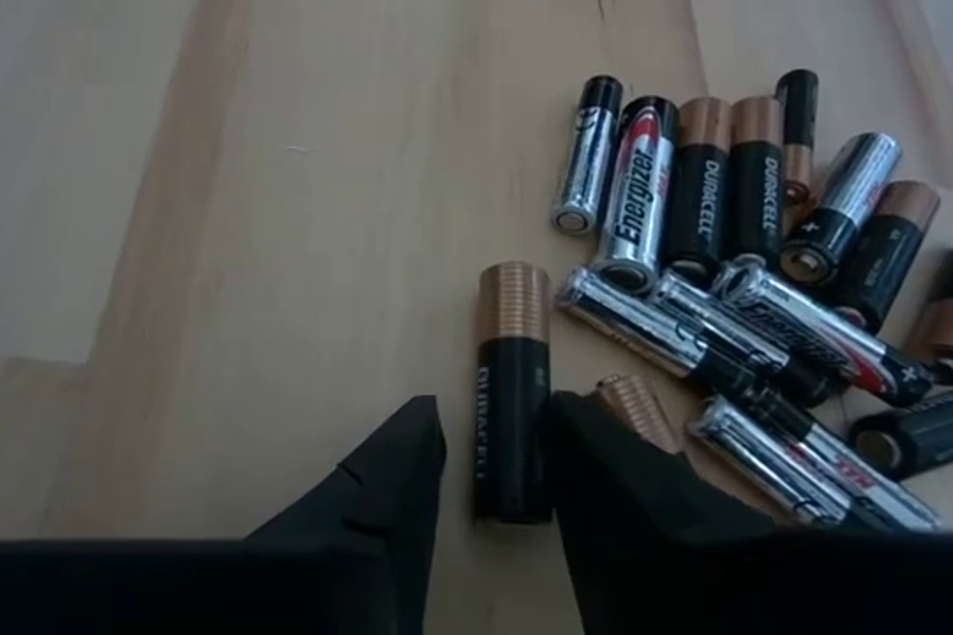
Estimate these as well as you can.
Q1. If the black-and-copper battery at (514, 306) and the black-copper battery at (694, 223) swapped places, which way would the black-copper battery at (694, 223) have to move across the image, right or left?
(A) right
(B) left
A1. B

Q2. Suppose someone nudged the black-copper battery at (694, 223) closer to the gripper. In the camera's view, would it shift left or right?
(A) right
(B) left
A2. B

